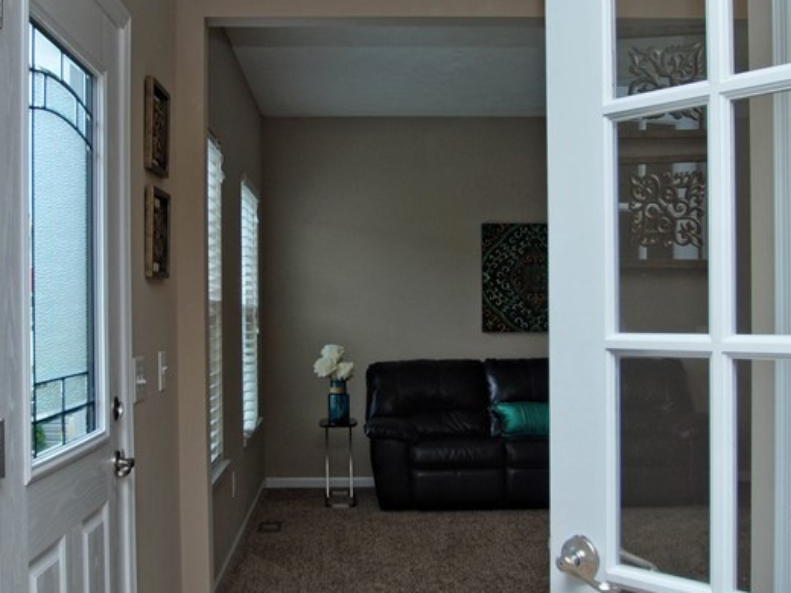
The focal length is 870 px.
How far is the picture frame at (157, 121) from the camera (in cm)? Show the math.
Opposite edges: (156, 78), (156, 177)
Physical span ≈ 31.6 cm
Span in pixels = 177 − 78 = 99 px
Distance = focal length × physical span ÷ span in pixels = 870 × 31.6 ÷ 99 = 277.7 cm
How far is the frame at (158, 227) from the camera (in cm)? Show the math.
Opposite edges: (158, 186), (158, 280)
Physical span ≈ 30.0 cm
Span in pixels = 280 − 186 = 94 px
Distance = focal length × physical span ÷ span in pixels = 870 × 30.0 ÷ 94 = 277.7 cm
